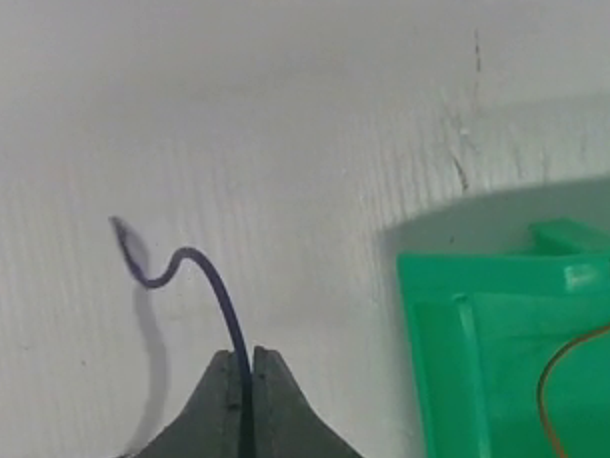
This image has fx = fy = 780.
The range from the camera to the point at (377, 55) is 11.2 in.
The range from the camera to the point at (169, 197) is 11.5 in.
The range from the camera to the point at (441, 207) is 11.5 in.
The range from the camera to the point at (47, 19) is 11.2 in.
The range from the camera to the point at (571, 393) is 11.6 in.
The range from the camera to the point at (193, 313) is 11.7 in.
